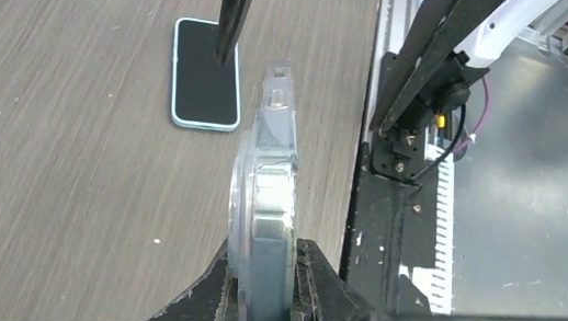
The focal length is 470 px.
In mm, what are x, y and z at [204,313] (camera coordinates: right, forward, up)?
(-14, 83, -27)

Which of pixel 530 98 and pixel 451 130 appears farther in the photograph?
pixel 530 98

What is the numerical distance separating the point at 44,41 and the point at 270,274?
1.757 feet

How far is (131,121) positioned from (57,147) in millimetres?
79

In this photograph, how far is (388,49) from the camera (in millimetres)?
691

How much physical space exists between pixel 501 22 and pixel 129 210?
0.406m

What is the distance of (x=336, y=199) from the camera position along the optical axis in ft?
1.797

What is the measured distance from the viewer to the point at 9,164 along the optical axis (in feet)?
1.486

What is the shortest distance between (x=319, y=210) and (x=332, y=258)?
5.5 centimetres

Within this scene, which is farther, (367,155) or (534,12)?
(367,155)

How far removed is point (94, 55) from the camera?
21.26 inches

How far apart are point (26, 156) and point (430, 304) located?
449 mm

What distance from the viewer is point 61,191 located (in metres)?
0.457

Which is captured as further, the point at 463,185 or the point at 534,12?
the point at 463,185

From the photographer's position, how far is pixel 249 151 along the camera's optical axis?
96 mm

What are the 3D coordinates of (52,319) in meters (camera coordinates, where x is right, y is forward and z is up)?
(-0.202, 0.402, -0.138)

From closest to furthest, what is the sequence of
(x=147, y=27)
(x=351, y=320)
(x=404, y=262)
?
(x=351, y=320), (x=404, y=262), (x=147, y=27)

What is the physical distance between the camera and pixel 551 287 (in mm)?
580

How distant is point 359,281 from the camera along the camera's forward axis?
509 millimetres

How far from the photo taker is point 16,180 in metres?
0.449

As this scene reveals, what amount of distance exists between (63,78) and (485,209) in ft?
1.731

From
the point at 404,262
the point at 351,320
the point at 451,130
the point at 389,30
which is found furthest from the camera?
the point at 389,30

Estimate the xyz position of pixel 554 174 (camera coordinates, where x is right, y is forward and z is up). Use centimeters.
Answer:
(38.6, 67.4, -2.1)
